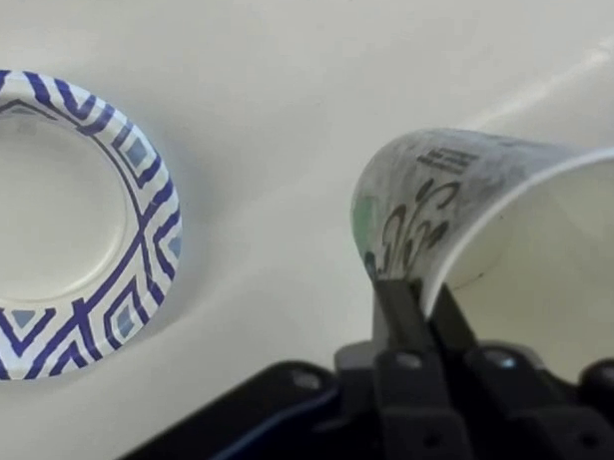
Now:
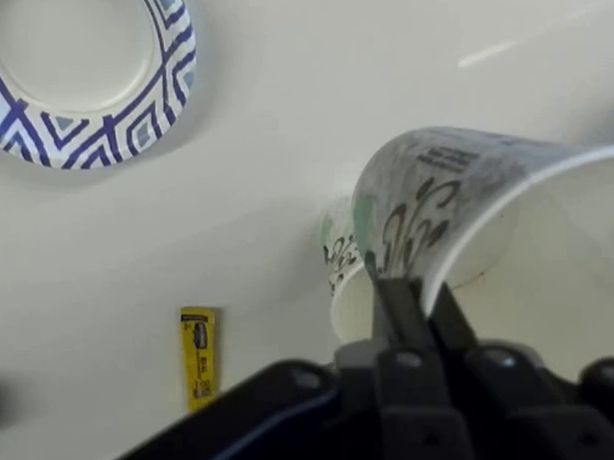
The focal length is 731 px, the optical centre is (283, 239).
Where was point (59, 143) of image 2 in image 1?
[18, 346]
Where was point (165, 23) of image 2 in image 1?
[137, 181]
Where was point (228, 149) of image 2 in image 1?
[233, 316]
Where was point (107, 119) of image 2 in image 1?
[78, 305]
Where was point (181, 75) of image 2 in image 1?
[164, 242]
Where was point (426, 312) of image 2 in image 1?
on the gripper
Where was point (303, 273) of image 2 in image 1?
hidden
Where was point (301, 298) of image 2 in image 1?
out of view
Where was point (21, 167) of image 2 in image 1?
out of view
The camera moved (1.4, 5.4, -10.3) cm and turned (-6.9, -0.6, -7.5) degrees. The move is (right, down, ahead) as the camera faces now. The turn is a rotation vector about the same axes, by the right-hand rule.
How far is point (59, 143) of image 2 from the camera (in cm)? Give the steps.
Match in image 1: (18, 346)
Lens distortion: small
Corrected for the turn = (18, 346) rotated by (6.9, 0.6, 7.5) degrees = (23, 223)
Disparity in y = 223 - 143 = 80 px
Pixels from centre = 223 - 239 = -16 px
Depth = (focal length * move down - pixels from centre * move ahead) / disparity = (731 * 5.4 - (-16) * (-10.3)) / 80 = (3947.4 - 164.8) / 80 = 3782.6 / 80 = 47.3 cm
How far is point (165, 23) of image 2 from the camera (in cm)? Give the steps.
Match in image 1: (137, 181)
Lens distortion: small
Corrected for the turn = (137, 181) rotated by (6.9, 0.6, 7.5) degrees = (157, 73)
Disparity in y = 73 - 23 = 50 px
Pixels from centre = 73 - 239 = -166 px
Depth = (focal length * move down - pixels from centre * move ahead) / disparity = (731 * 5.4 - (-166) * (-10.3)) / 50 = (3947.4 - 1709.8) / 50 = 2237.6 / 50 = 44.8 cm
